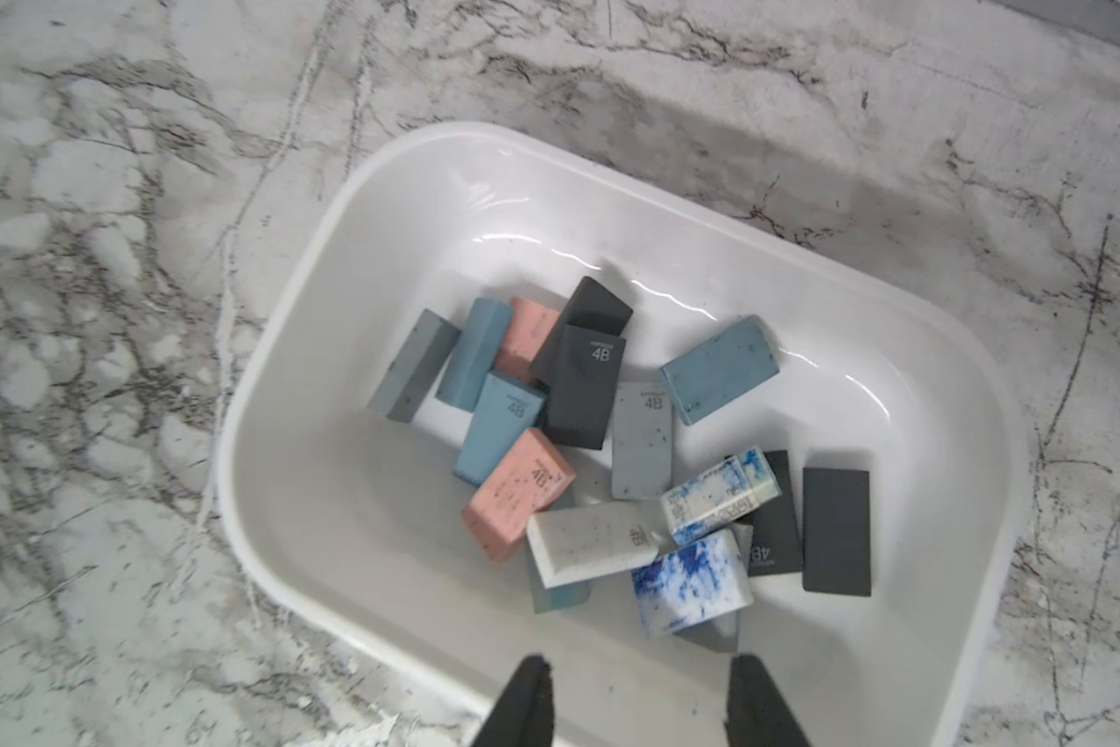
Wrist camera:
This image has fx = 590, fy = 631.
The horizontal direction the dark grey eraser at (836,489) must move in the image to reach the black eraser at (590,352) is left.
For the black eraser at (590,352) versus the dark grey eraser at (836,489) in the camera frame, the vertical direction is up.
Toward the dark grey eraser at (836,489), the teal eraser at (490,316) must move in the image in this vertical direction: down.
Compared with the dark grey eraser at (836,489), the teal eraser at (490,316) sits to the left in the photo.
